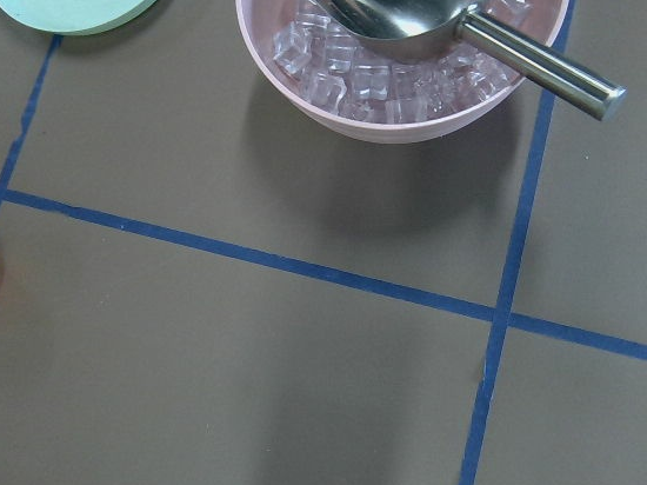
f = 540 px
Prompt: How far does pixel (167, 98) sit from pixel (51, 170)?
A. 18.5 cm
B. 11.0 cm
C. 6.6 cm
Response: B

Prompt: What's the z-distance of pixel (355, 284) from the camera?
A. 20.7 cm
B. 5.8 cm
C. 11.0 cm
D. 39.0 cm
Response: D

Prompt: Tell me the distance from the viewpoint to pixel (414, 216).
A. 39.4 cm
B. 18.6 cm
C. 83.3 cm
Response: A

